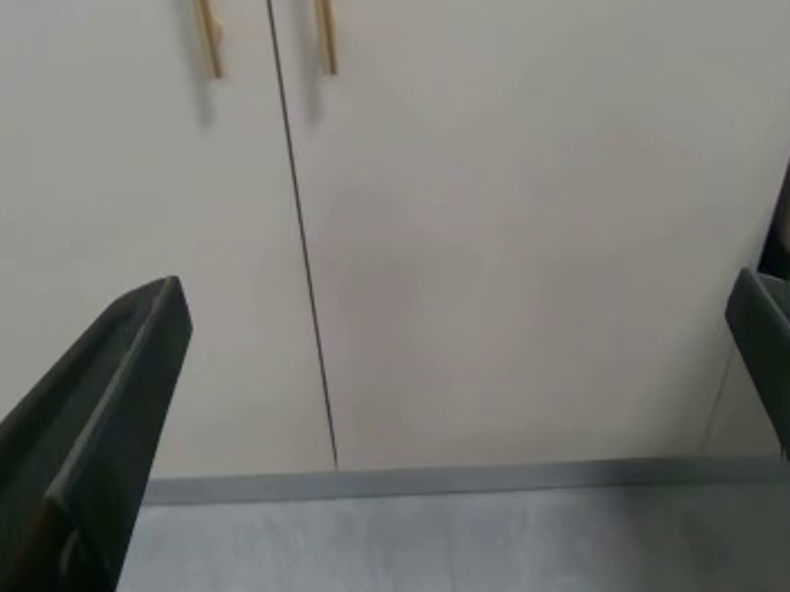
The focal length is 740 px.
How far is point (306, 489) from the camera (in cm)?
92.9
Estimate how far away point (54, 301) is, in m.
0.68
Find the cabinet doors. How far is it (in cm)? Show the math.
Position in the image: (434, 185)
Edges: (301, 192), (775, 192)
Size in the image = 775 - 301 = 474 px
True size ≈ 40.4 cm
Distance from the camera = focal length * true size / size in the image = 740 * 40.4 / 474 = 63.1 cm
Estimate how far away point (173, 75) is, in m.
0.55
